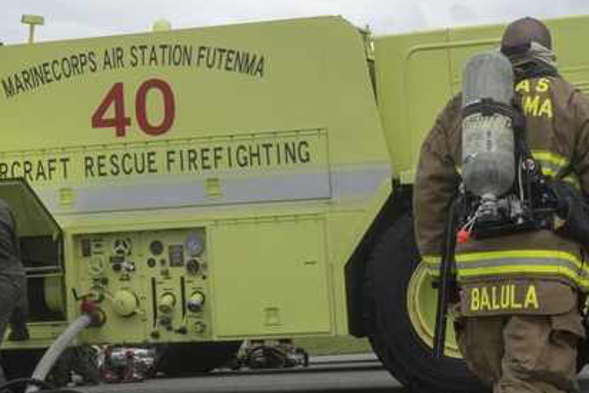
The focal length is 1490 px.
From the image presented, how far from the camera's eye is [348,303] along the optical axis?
10.3 m

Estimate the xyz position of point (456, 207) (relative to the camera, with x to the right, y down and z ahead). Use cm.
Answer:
(60, 4, 558)

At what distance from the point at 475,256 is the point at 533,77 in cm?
70

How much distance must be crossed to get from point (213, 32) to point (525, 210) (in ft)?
18.4

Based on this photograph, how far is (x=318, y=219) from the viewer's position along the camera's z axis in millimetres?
10413

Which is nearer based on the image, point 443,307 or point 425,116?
point 443,307

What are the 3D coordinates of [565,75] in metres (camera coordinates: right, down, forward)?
(1.83, -0.82, 10.26)

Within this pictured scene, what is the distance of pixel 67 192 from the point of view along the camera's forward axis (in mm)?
10825

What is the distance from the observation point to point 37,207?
1071 centimetres

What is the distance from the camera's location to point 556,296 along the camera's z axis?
17.4 ft

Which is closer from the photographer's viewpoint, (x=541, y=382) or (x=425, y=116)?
(x=541, y=382)

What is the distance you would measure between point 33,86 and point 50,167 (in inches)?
24.4

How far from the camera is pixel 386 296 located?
10173 millimetres

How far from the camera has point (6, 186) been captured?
34.4 ft

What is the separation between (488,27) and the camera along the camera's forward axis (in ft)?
34.8

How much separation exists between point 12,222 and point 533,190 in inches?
220

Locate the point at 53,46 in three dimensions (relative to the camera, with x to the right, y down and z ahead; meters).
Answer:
(-1.78, -1.11, 10.96)

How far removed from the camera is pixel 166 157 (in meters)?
10.7

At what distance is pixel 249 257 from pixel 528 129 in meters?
5.14

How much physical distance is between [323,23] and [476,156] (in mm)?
5288

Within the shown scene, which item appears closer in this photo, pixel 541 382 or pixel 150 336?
pixel 541 382
